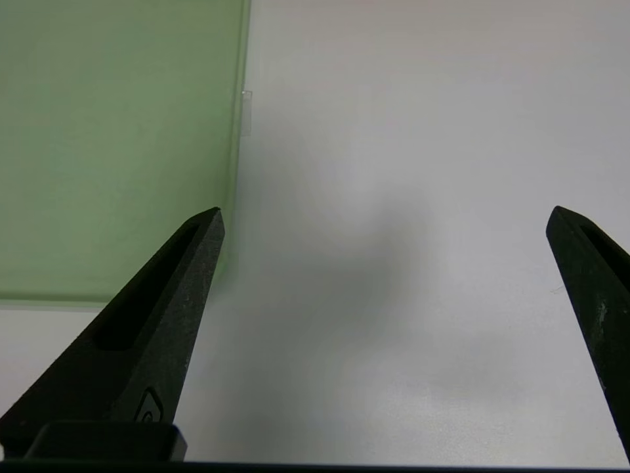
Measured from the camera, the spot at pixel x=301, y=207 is 26.0 centimeters away.
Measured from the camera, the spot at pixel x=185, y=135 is 27.6 centimeters away.
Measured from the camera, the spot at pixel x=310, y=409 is 23.5 centimeters away.
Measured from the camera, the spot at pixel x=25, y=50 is 30.0 centimeters away.
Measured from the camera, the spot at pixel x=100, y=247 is 26.6 centimeters away.
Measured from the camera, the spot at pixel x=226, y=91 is 27.9 centimeters away.
